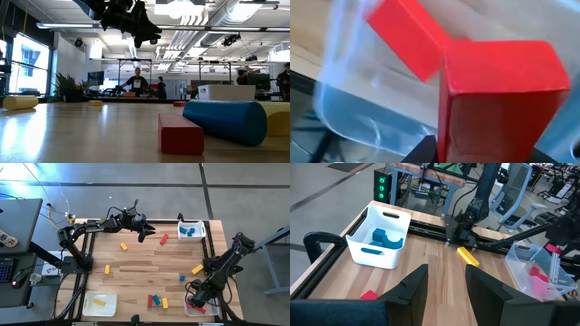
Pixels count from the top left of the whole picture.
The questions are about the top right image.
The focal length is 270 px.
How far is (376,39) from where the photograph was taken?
23.1cm

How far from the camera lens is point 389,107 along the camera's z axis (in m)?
0.271

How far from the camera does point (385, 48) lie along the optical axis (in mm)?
234

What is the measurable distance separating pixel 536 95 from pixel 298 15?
22.5 centimetres

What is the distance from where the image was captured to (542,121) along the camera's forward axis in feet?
0.194

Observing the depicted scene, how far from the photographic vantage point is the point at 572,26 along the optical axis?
0.209 m

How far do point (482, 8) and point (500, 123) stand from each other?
165mm

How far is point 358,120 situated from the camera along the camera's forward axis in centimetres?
26.9

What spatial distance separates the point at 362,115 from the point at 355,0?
115 millimetres

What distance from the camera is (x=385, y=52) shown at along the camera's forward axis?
0.237 meters

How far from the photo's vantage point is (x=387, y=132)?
0.287 meters

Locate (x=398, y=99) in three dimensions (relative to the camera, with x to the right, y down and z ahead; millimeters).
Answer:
(-36, 18, 264)

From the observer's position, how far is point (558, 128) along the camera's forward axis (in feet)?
0.788

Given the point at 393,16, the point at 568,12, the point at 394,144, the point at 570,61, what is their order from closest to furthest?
the point at 393,16
the point at 568,12
the point at 570,61
the point at 394,144

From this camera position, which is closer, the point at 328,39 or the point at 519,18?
the point at 519,18

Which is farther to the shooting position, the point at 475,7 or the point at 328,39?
the point at 328,39

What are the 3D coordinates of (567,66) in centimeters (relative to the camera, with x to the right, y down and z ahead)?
(11.6, -1.3, 22.8)

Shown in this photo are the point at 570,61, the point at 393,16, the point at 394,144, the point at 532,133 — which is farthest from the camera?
the point at 394,144

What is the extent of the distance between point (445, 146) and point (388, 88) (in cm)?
19.7

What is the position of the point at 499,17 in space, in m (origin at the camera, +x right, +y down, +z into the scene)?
(0.051, -0.050, 0.211)

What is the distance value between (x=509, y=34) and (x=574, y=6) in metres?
0.051
